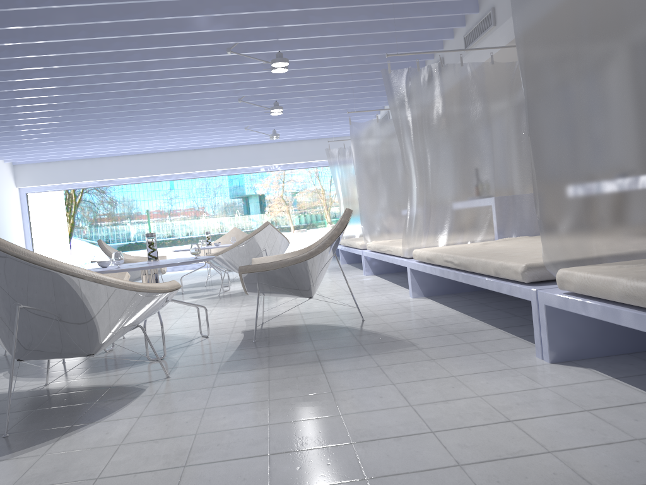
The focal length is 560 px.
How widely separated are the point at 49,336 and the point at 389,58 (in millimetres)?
5228

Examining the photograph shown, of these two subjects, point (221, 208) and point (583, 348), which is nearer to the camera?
point (583, 348)

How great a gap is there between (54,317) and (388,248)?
359 centimetres

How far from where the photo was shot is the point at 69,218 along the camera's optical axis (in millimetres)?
12945

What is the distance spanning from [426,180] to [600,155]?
2.24m

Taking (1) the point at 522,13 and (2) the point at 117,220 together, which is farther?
(2) the point at 117,220

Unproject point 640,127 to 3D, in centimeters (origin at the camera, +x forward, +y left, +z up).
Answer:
(239, -136, 49)

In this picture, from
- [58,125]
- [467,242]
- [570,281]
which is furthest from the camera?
[58,125]

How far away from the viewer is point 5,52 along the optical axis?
5069 millimetres

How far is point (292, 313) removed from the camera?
436 cm

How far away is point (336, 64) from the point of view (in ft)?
21.0

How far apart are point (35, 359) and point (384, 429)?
1563mm

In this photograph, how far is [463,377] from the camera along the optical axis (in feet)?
7.34

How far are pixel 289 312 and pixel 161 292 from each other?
2.01 metres

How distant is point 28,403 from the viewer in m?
2.52

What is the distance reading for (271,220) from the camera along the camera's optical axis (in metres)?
13.4

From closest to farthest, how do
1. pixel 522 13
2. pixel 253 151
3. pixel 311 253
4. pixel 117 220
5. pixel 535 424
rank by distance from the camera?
pixel 535 424 → pixel 522 13 → pixel 311 253 → pixel 253 151 → pixel 117 220

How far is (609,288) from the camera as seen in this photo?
1.86m

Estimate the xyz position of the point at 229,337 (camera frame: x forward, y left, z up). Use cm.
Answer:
(362, 61, -61)

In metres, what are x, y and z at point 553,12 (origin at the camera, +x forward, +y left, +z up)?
(2.33, -0.96, 0.96)

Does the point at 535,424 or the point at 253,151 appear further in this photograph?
the point at 253,151

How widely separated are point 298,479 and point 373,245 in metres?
4.71

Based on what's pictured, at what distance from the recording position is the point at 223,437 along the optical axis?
185 cm
